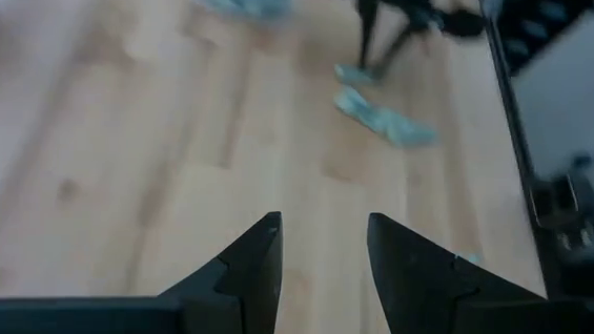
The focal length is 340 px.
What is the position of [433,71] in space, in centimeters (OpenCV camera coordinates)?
(17.2, -12.0, 43.0)

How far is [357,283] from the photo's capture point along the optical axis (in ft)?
0.960

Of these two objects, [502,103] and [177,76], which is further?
[502,103]

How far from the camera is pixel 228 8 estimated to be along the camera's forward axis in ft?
1.313

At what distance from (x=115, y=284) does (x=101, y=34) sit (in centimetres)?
25.9

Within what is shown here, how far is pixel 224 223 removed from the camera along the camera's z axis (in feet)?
0.964

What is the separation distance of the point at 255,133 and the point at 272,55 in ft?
0.355

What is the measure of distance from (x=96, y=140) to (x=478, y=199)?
38.0 centimetres

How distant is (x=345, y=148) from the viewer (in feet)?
1.155

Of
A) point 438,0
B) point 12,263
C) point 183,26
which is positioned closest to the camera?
point 12,263

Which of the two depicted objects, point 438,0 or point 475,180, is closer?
point 475,180

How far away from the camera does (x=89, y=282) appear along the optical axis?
25.4cm

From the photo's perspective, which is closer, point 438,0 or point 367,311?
point 367,311

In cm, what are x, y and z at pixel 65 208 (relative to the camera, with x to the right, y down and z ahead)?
(-18.8, 3.4, 27.3)

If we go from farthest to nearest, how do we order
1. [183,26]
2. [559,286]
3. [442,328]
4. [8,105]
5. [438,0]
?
[438,0]
[183,26]
[559,286]
[8,105]
[442,328]

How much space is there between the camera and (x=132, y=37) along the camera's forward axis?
363 millimetres

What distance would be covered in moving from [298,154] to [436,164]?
0.499 feet

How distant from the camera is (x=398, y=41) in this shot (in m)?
0.379

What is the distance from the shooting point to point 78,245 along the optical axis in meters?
0.263

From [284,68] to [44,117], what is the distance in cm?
23.8

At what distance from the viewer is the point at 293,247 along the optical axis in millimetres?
296

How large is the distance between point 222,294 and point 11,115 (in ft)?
1.140

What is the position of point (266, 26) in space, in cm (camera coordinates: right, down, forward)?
(-3.7, -16.8, 40.8)
